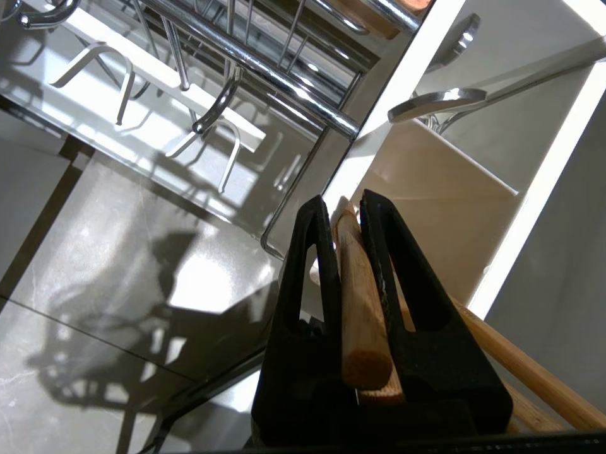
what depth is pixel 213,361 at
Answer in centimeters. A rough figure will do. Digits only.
75
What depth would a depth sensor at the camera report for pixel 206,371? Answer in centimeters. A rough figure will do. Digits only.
74
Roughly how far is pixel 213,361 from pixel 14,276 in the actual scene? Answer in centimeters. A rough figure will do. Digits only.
36
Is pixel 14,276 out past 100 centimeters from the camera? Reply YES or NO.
NO
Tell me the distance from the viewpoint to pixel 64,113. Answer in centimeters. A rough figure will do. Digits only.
51
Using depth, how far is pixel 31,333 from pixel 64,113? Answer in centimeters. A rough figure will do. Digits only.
40
